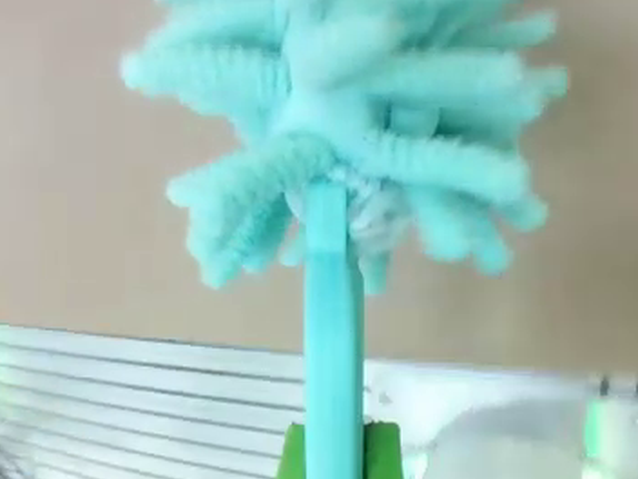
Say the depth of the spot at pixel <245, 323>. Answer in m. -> Its depth is about 0.418m.
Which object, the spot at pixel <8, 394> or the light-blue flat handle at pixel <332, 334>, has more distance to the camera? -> The spot at pixel <8, 394> lies farther out.
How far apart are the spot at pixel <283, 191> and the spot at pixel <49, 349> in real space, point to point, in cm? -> Looks like 68.4cm.
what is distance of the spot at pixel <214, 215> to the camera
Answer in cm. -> Estimated at 10.6cm.
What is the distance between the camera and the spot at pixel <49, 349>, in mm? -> Around 703mm.
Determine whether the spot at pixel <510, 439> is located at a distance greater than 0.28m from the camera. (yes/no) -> yes
